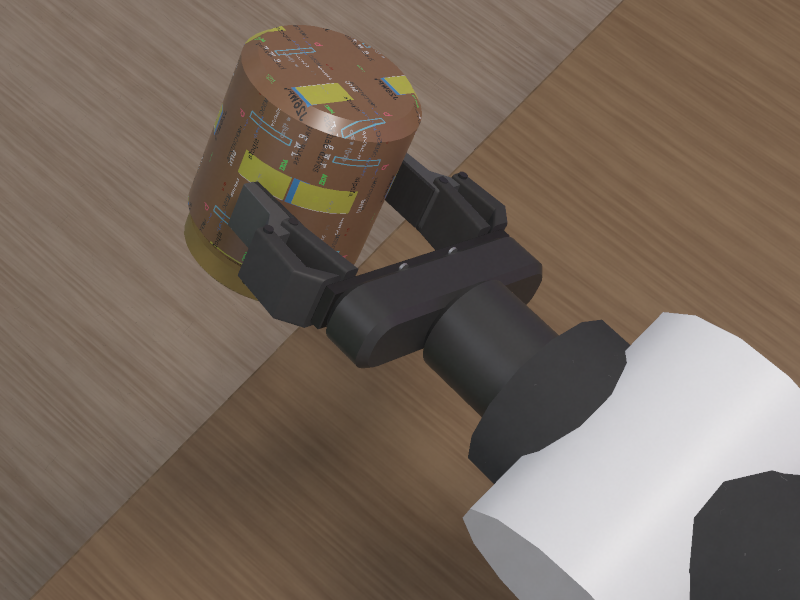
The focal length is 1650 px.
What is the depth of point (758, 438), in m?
0.64
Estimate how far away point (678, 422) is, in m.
0.64
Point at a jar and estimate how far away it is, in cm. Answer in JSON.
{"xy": [302, 143], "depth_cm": 72.0}
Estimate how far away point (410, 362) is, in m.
0.97
